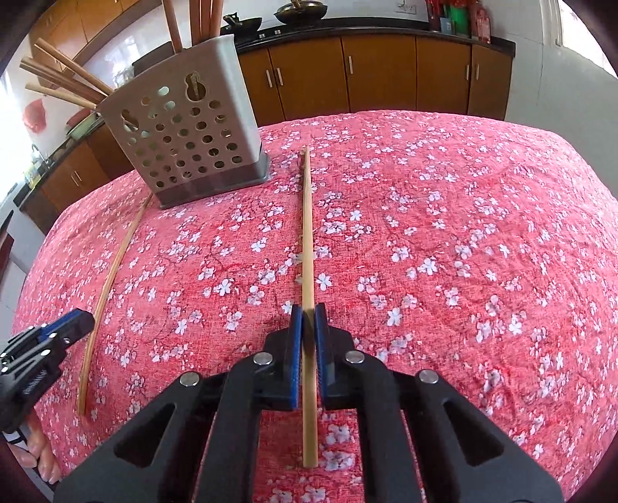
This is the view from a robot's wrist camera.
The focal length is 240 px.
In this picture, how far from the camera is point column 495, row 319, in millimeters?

Roughly 104 millimeters

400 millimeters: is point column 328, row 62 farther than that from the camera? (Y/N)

Y

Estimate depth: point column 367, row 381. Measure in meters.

Roughly 0.061 meters

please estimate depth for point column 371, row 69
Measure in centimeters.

Roughly 99.3 centimeters

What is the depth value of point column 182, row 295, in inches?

Roughly 6.0 inches

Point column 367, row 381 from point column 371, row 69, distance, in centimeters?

Roughly 142.8 centimeters

